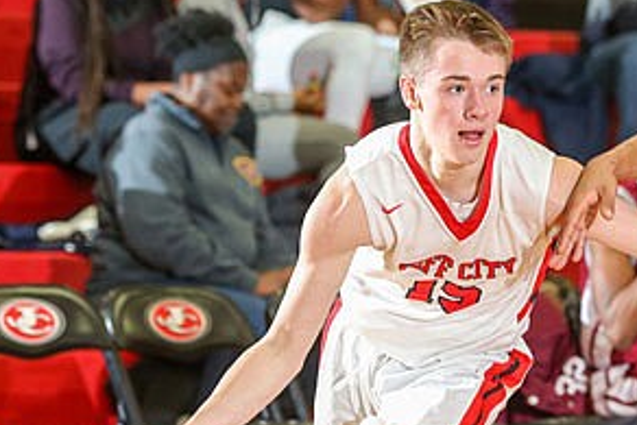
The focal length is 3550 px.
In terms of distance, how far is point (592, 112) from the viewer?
14.2 meters

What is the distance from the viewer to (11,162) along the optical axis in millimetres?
13500

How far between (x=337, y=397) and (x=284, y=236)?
4.86 meters

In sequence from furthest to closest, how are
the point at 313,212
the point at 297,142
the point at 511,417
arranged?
the point at 297,142
the point at 511,417
the point at 313,212

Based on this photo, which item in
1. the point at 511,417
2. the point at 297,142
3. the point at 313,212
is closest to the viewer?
the point at 313,212

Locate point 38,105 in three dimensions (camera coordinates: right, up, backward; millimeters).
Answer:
(-1010, 385, -12827)

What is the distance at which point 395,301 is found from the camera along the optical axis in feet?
24.8

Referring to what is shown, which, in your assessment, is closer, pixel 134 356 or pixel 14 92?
pixel 134 356

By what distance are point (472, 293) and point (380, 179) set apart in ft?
1.12

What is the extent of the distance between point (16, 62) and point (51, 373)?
3026mm

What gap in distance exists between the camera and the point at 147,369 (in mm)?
11114

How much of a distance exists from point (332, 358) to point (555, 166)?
65 centimetres

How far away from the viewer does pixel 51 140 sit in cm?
1264

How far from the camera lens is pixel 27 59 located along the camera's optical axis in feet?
42.3

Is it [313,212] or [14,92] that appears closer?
[313,212]

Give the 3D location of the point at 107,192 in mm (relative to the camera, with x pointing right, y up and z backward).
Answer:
(-691, 64, -11685)

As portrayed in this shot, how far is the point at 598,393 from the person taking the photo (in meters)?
11.0

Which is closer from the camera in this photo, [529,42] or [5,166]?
[5,166]

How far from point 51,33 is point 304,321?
219 inches

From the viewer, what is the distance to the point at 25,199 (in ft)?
42.0

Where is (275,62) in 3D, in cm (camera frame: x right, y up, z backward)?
(-16, 57, -1348)

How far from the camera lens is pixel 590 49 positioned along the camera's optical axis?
46.9 ft

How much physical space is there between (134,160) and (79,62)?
3.88ft
